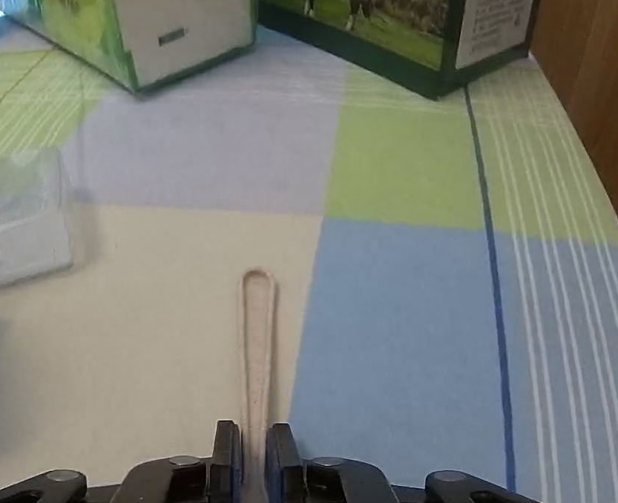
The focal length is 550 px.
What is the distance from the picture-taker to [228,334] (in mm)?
198

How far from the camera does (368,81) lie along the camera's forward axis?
330mm

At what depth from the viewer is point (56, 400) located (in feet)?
0.576

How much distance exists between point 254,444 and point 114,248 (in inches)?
4.27

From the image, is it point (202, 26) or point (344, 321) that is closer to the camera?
point (344, 321)

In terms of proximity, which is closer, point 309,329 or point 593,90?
point 309,329

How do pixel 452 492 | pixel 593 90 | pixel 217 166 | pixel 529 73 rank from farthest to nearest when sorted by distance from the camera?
pixel 593 90 → pixel 529 73 → pixel 217 166 → pixel 452 492

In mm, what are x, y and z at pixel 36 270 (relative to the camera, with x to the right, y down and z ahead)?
(-114, 6, 214)

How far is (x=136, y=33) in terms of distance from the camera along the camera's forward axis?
283 millimetres

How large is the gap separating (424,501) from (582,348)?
0.475ft

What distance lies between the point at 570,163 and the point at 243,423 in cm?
22.7

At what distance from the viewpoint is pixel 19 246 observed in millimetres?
222

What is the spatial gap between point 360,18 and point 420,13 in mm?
45

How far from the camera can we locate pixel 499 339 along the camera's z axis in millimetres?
201

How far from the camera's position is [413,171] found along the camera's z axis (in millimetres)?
269

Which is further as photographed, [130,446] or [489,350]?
[489,350]

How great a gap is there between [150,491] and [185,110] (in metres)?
0.255

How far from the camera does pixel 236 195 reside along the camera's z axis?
9.88 inches

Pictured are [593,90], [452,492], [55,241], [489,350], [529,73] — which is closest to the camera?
[452,492]

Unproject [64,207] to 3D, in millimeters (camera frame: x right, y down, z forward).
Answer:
(-112, -22, 239)

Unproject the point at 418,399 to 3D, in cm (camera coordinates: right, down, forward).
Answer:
(3.8, 5.0, 18.3)

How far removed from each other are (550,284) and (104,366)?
18.3 cm

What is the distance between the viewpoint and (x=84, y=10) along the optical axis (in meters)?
0.294
